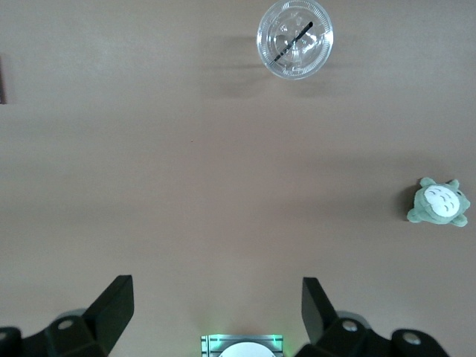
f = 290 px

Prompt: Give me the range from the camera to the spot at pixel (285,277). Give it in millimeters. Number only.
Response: 618

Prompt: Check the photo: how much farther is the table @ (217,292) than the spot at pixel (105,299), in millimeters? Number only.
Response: 505

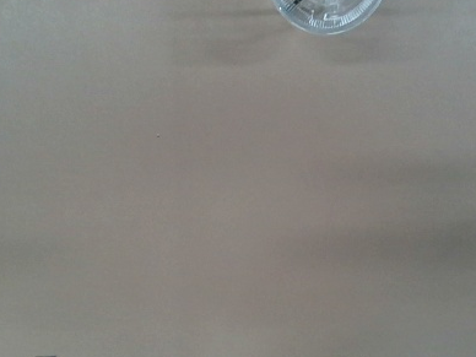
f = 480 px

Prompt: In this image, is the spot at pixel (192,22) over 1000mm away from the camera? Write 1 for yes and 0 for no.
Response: 0

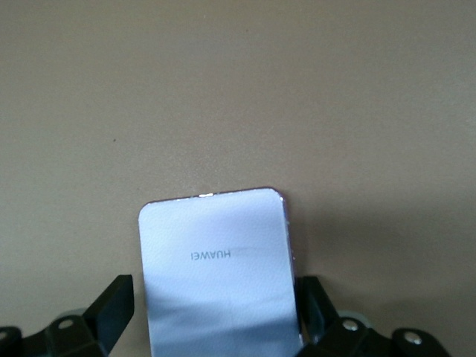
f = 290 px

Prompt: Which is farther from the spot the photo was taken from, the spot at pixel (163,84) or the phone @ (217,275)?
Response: spot at pixel (163,84)

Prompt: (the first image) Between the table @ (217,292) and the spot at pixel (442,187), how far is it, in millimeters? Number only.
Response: 495

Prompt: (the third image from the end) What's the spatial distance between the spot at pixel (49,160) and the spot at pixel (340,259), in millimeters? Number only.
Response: 620

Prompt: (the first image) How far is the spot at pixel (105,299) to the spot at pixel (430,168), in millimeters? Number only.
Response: 612

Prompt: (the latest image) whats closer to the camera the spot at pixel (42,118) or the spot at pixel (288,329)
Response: spot at pixel (288,329)

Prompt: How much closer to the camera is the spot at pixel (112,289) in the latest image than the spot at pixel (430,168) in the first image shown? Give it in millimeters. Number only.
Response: 423

